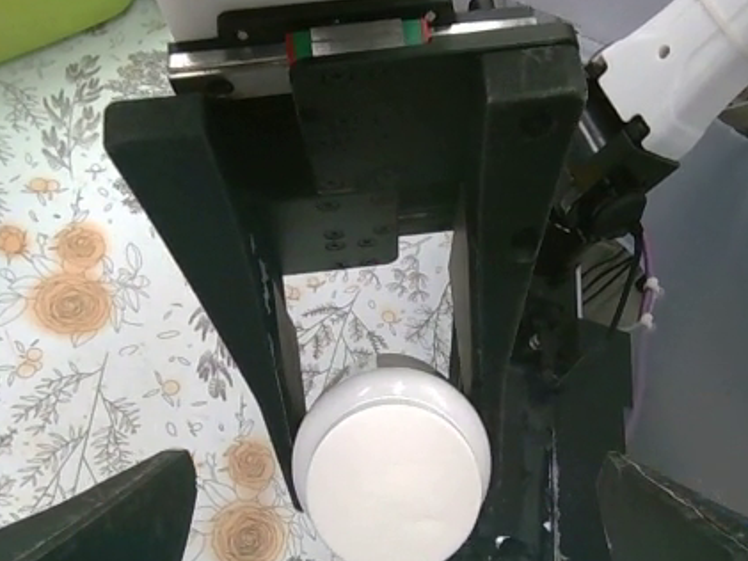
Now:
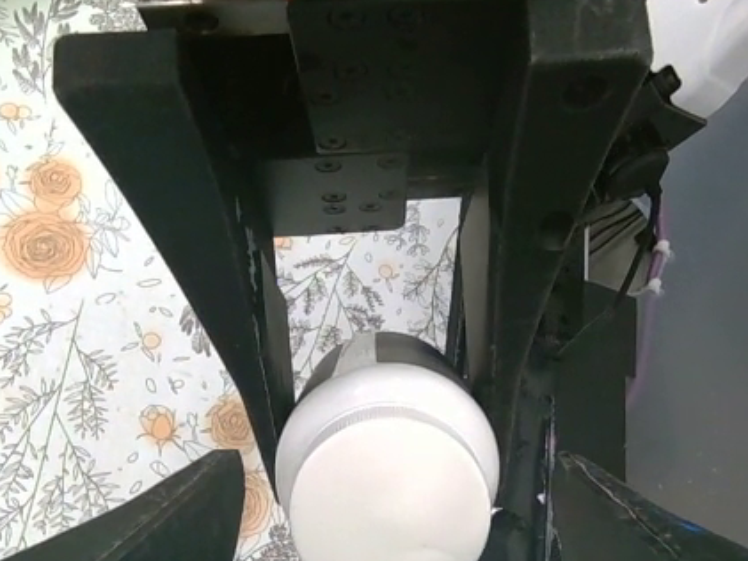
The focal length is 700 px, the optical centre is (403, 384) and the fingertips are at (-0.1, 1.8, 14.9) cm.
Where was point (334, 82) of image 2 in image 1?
[330, 131]
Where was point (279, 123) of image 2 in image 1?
[285, 170]
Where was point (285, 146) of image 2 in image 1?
[290, 190]
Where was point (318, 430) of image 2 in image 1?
[327, 426]
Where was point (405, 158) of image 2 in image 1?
[395, 196]
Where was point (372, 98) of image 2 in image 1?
[355, 144]
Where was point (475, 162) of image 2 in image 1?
[455, 197]
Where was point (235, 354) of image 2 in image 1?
[253, 367]
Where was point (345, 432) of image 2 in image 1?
[349, 421]
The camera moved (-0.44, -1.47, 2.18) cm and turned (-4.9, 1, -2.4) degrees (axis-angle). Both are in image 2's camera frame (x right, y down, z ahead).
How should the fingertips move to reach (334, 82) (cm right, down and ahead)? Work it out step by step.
In image 1: (330, 131)
Lens distortion: small
Without the rotation = (330, 131) rotated by (4.9, -1, 2.4) degrees = (327, 57)
Disparity in y = 57 - 82 = -25 px
Pixels from centre = 57 - 384 = -327 px
Depth = (focal length * move down - pixels from centre * move ahead) / disparity = (700 * (-1.47) - (-327) * 2.18) / (-25) = (-1029 - (-712.86)) / (-25) = -316.14 / (-25) = 12.6 cm
Right of the camera = (x - centre x) * depth / focal length = (334 - 403) * 12.6 / 700 = -1.2 cm
Down from the camera = (y - centre y) * depth / focal length = (82 - 384) * 12.6 / 700 = -5.4 cm
From the fingertips = (right, down, depth) - fingertips = (-1.2, -5.4, 12.6) - (-0.1, 1.8, 14.9) = (-1.1, -7.2, -2.3) cm
Between the fingers? no
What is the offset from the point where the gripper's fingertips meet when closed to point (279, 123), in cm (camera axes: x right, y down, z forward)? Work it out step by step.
In image 1: (285, 170)
Lens distortion: small
Without the rotation = (285, 170) rotated by (4.9, -1, 2.4) degrees = (279, 97)
Disparity in y = 97 - 123 = -26 px
Pixels from centre = 97 - 384 = -287 px
Depth = (focal length * move down - pixels from centre * move ahead) / disparity = (700 * (-1.47) - (-287) * 2.18) / (-26) = (-1029 - (-625.66)) / (-26) = -403.34 / (-26) = 15.5 cm
Right of the camera = (x - centre x) * depth / focal length = (279 - 403) * 15.5 / 700 = -2.7 cm
Down from the camera = (y - centre y) * depth / focal length = (123 - 384) * 15.5 / 700 = -5.8 cm
From the fingertips = (right, down, depth) - fingertips = (-2.7, -5.8, 15.5) - (-0.1, 1.8, 14.9) = (-2.6, -7.6, 0.6) cm
Between the fingers? no
